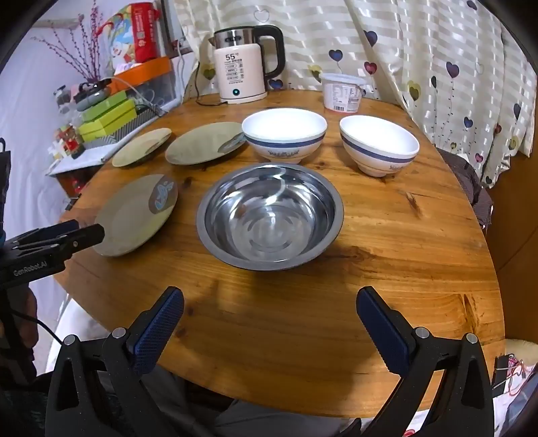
[request] I'd like to know the width of the metal bowl. Give it in cm.
[reply] Somewhere near 12.5cm.
[request] Okay, the white plastic tub versus the metal bowl: which one's closer to the camera?
[reply] That would be the metal bowl.
